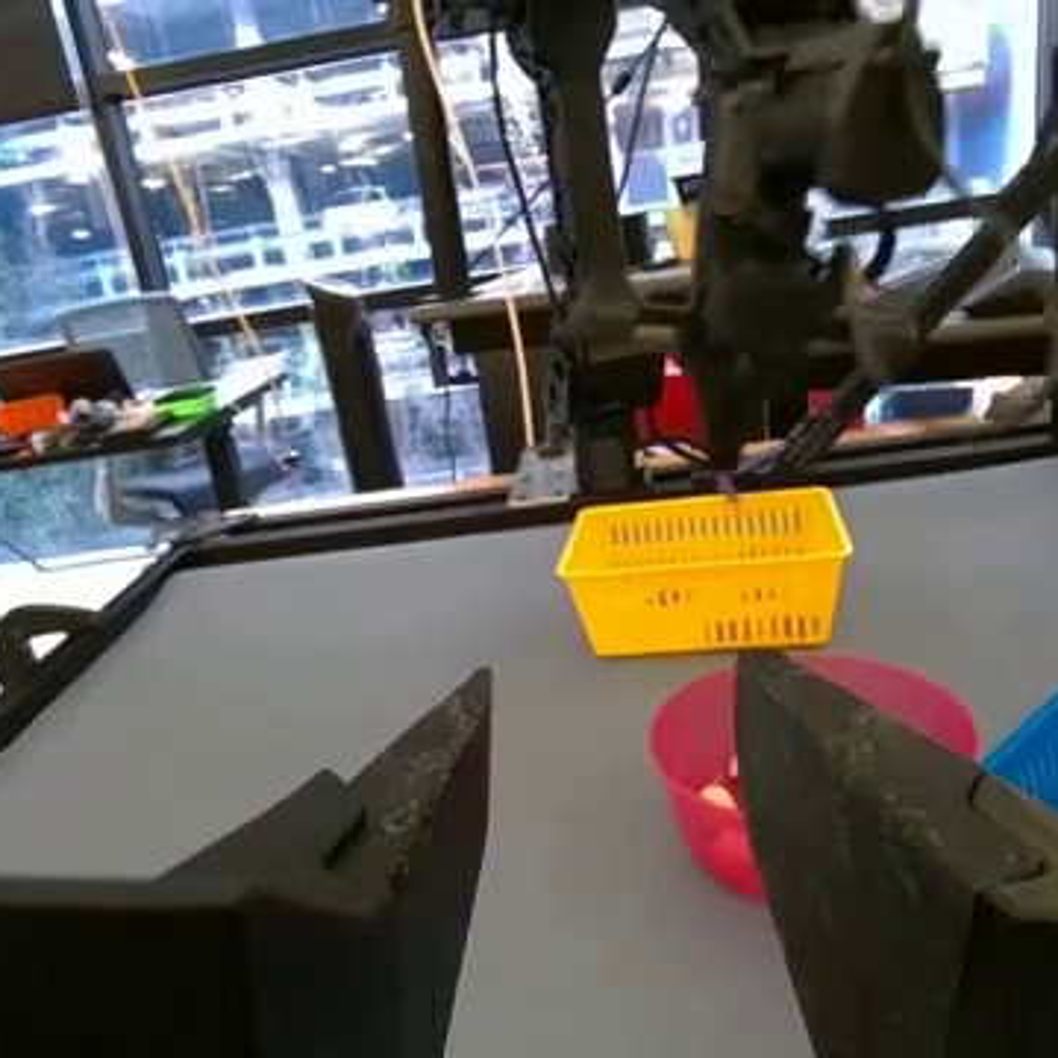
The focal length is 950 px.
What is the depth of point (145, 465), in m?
3.30
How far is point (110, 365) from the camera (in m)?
2.42
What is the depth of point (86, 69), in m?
3.31
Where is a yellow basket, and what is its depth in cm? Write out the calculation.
Pixel: (700, 574)
Edges: (566, 580), (841, 565)
Size in the image = √((841 − 566)² + (580 − 565)²) = 275 px
Real size ≈ 14.4 cm
Distance = focal length × real size / size in the image = 950 × 14.4 / 275 = 49.7 cm
